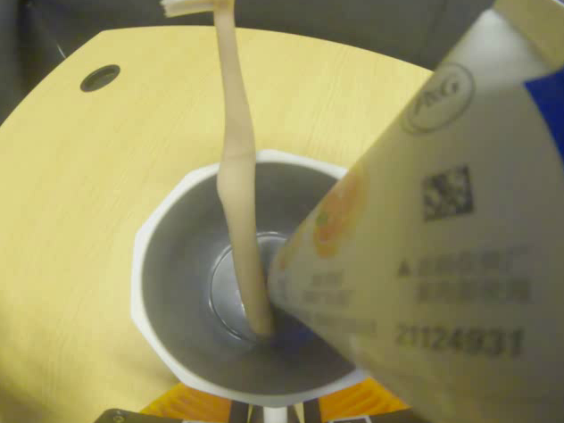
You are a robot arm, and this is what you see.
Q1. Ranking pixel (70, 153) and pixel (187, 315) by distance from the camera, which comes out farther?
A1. pixel (70, 153)

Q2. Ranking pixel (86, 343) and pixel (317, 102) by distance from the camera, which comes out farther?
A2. pixel (317, 102)

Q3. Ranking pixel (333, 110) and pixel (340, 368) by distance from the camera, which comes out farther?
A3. pixel (333, 110)

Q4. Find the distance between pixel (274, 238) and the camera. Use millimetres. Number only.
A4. 144

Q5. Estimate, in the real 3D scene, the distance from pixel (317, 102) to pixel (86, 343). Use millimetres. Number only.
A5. 305

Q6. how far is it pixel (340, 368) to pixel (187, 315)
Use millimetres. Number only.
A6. 61

